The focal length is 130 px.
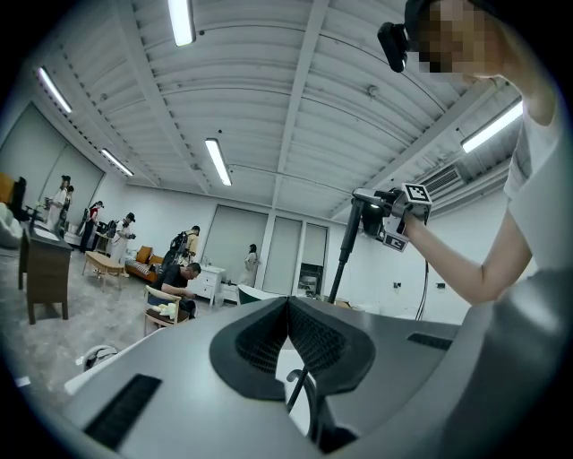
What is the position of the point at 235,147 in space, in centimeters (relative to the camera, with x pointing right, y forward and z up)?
(-88.5, 207.6, 146.2)

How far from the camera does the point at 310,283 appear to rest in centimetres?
371.5

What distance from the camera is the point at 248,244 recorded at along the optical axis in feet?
11.999

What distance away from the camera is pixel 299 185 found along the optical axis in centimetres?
290.1

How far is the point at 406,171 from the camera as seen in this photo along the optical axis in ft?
5.713

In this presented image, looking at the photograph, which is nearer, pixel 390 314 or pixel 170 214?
pixel 390 314

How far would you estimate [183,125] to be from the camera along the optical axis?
157.0 cm

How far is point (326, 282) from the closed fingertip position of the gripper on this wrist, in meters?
3.941

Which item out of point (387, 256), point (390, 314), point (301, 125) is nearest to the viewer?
point (301, 125)

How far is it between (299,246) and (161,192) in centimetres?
474.4

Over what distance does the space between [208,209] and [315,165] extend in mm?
3163

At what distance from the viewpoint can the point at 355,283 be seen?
12.135 ft

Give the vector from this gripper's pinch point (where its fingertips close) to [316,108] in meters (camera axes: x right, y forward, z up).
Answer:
(0.365, 1.167, 1.531)

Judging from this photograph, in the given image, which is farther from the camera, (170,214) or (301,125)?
(170,214)

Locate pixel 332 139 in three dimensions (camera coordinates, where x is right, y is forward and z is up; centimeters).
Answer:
(67.4, 166.7, 130.9)

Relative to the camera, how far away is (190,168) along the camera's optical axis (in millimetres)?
2349

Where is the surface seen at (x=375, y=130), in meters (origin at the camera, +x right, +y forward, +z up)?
(1.174, 1.331, 1.309)

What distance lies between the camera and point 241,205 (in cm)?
384.6

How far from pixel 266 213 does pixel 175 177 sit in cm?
295.7

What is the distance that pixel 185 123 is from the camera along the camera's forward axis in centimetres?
152.7

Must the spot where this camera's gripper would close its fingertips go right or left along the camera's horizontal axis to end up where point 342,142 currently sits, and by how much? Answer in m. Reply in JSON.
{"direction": "right", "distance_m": 0.820}

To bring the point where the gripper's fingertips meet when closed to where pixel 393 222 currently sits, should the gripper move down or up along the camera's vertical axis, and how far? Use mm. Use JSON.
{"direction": "up", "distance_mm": 71}

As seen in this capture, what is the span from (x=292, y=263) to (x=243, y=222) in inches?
71.36

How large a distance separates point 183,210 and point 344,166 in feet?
14.156

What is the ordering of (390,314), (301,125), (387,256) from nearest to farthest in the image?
(301,125)
(390,314)
(387,256)

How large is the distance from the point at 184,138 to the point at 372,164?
3313 mm
